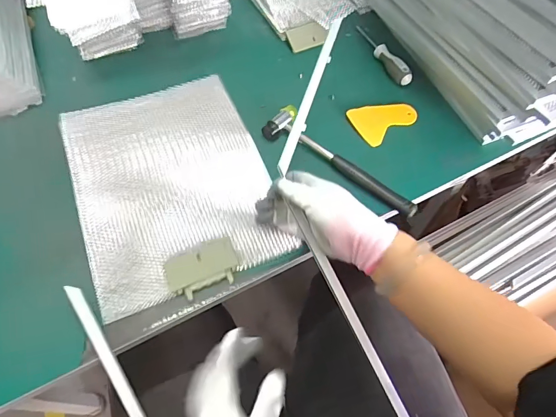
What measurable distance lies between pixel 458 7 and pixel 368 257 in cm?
34.1

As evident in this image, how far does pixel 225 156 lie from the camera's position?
0.573 metres

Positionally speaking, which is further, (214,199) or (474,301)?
(214,199)

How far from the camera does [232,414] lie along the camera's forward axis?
363mm

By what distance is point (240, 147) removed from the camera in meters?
0.579

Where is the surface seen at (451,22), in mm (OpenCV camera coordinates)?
(229, -245, 526)

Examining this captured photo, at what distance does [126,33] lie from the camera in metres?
0.643

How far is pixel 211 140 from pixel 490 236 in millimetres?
601

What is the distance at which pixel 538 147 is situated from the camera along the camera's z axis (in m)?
1.073

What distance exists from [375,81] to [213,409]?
1.749ft

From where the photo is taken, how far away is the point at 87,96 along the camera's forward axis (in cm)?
65.0

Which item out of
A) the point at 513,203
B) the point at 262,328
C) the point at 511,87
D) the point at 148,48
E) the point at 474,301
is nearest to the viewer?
the point at 474,301

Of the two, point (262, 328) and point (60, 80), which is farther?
point (262, 328)

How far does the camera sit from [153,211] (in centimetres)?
52.7

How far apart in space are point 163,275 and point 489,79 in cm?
47.7

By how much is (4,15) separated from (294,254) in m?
0.591

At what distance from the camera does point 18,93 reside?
590 millimetres

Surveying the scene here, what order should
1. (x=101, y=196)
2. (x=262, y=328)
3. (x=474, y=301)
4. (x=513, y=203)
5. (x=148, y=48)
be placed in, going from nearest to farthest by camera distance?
(x=474, y=301), (x=101, y=196), (x=148, y=48), (x=513, y=203), (x=262, y=328)

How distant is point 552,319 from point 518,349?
2.525ft

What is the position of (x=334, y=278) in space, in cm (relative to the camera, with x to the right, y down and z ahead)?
(6.6, 8.1, 46.3)

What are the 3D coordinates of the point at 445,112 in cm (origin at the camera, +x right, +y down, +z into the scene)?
(26.1, -15.0, 62.2)

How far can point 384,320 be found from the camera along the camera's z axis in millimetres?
566

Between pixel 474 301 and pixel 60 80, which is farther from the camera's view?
pixel 60 80
